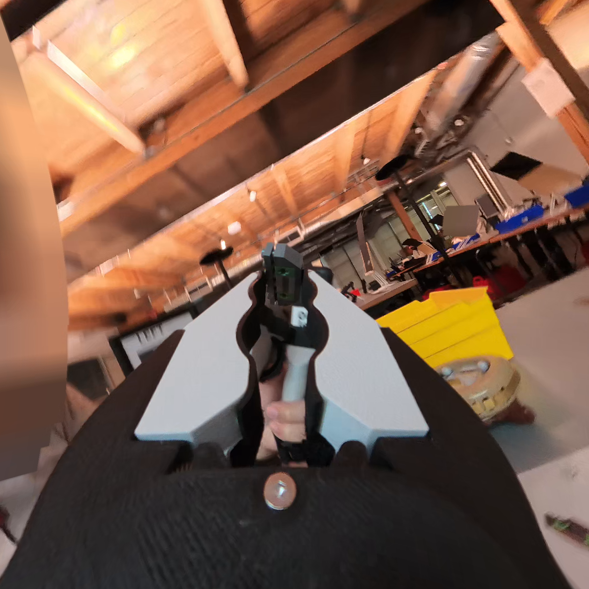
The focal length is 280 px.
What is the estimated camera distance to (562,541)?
166 mm

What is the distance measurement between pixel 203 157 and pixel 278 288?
3413mm

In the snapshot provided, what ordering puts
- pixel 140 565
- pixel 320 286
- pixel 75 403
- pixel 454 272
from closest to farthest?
pixel 140 565, pixel 320 286, pixel 75 403, pixel 454 272

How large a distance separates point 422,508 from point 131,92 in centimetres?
351.9

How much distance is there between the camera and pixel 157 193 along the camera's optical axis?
3290 millimetres

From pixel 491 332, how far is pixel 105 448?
45.4 centimetres

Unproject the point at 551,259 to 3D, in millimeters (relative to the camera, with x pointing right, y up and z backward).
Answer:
(2307, 320, -2626)

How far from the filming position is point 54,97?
90.27 inches

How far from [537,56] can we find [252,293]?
12.951ft

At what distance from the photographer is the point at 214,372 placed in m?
0.08

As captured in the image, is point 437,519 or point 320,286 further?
point 320,286

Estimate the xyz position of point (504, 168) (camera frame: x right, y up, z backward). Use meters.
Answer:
(1.519, 0.919, -2.107)

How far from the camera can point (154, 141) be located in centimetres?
297.9

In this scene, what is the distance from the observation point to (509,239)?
100.29 inches

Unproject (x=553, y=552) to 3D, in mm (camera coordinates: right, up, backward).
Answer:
(145, -145, -163)

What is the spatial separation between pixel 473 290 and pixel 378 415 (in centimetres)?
43.1

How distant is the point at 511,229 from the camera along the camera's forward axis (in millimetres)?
2504

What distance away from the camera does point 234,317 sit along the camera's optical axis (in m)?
0.10

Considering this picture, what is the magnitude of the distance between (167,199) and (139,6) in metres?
1.77

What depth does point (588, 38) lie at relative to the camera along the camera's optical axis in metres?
4.30

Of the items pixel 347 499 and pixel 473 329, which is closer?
pixel 347 499

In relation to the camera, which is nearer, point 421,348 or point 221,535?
point 221,535

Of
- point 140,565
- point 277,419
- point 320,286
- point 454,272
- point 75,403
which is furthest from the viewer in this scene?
point 454,272
